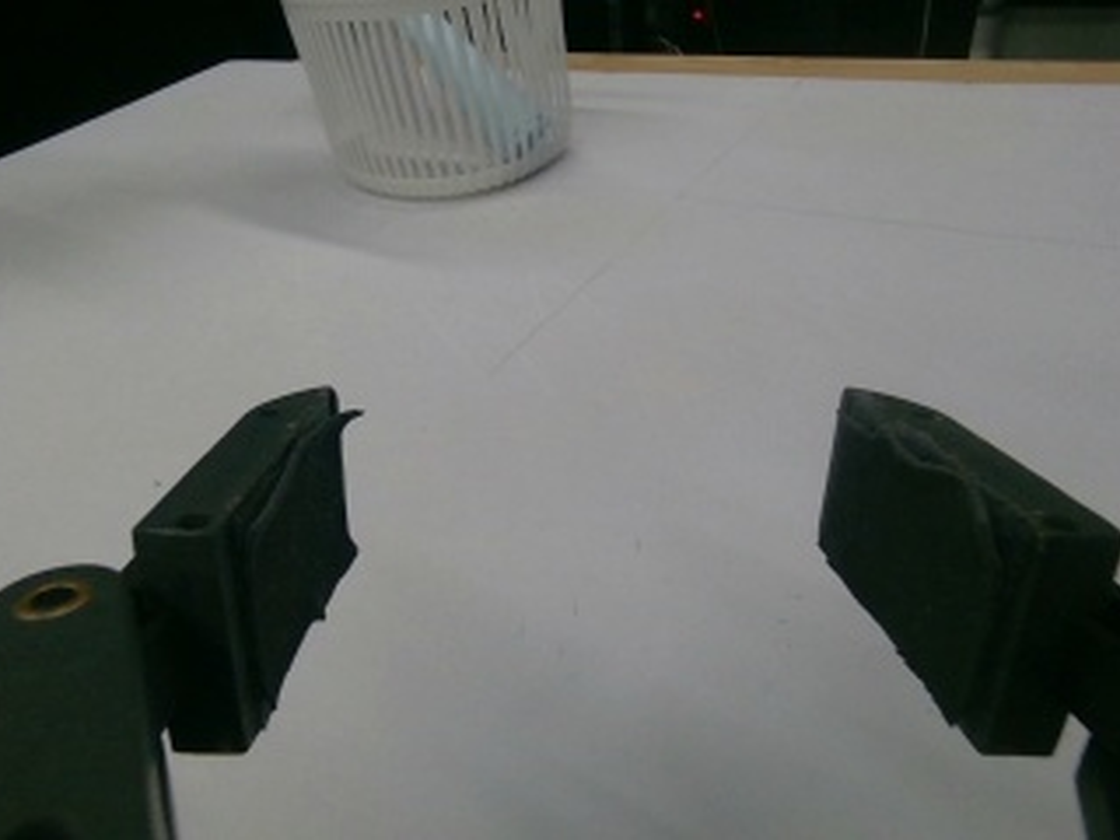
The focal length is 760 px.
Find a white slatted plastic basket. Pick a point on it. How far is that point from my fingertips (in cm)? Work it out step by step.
Where the fingertips would meet: at (583, 478), depth ≈ 11.2 cm
White slatted plastic basket: at (435, 71), depth ≈ 31.2 cm
Ahead = object depth - fingertip depth = 31.2 - 11.2 = 20.0 cm
Right of the fingertips ≈ -4.4 cm
Down from the fingertips ≈ -15.3 cm
Straight-line distance = √(ahead² + right² + down²) = √(20.0² + (-4.4)² + (-15.3)²) = 25.6 cm
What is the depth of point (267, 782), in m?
0.153
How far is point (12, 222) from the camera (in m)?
0.431
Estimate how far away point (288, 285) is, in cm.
31.6
